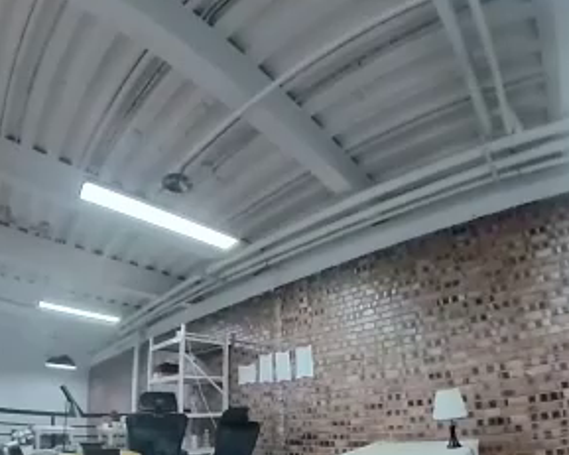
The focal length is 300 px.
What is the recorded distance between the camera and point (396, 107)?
195.0 cm

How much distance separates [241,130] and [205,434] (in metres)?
2.963

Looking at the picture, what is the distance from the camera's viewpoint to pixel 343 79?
5.996 feet

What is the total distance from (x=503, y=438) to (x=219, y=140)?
2812 mm

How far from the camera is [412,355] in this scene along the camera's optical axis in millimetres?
1841

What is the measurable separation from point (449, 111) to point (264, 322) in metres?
2.554

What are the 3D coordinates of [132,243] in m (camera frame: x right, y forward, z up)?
(-1.798, 3.611, -0.116)

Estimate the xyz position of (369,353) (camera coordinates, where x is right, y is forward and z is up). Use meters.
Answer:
(0.631, 2.094, -0.962)

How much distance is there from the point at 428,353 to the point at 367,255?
3.339 feet

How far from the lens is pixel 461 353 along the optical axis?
1.597m

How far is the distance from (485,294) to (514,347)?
0.420 metres

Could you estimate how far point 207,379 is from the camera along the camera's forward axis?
10.089 feet

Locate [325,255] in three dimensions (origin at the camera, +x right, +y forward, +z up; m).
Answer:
(0.381, 2.827, -0.251)

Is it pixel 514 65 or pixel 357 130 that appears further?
pixel 357 130

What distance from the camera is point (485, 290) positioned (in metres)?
1.673

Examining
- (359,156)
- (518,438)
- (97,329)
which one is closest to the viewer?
(518,438)

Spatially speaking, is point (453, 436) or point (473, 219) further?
point (473, 219)

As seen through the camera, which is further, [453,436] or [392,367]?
[392,367]

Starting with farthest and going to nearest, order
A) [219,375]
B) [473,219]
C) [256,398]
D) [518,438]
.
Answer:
[219,375]
[256,398]
[473,219]
[518,438]

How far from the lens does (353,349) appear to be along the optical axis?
2.212 metres

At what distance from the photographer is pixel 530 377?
1.219 metres

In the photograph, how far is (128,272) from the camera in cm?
400.4

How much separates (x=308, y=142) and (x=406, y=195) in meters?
0.771
